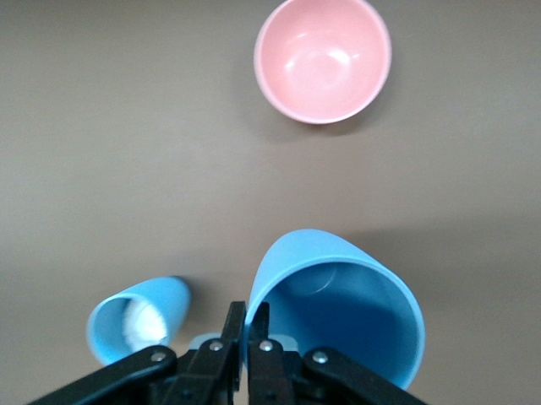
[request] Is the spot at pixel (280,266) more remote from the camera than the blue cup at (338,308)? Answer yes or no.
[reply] No.
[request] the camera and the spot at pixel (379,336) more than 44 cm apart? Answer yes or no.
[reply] No.
